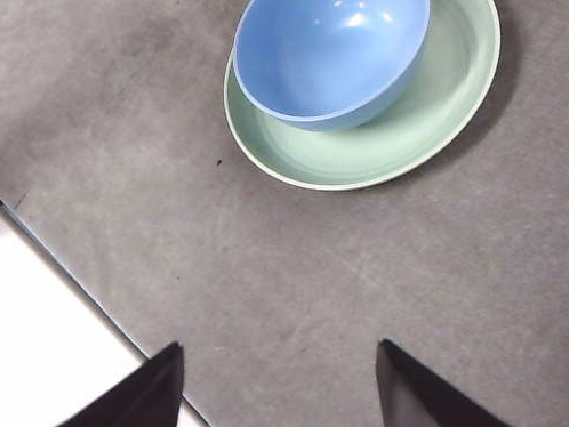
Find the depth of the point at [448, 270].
approximately 327 mm

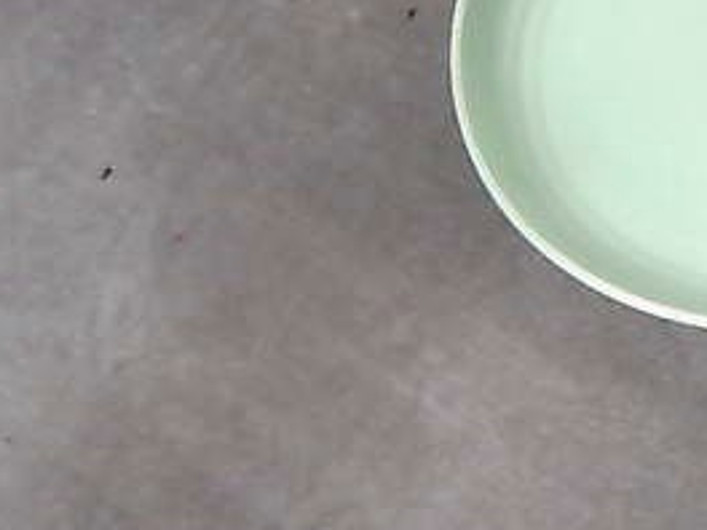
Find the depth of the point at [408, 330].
approximately 370 mm

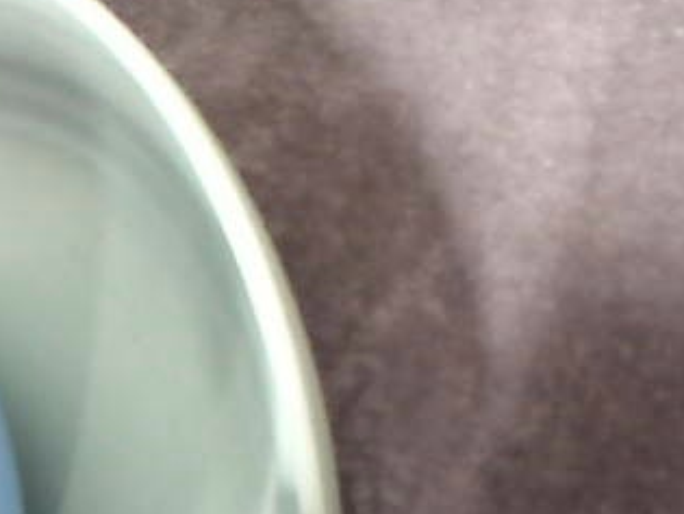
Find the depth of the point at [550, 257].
approximately 124 mm

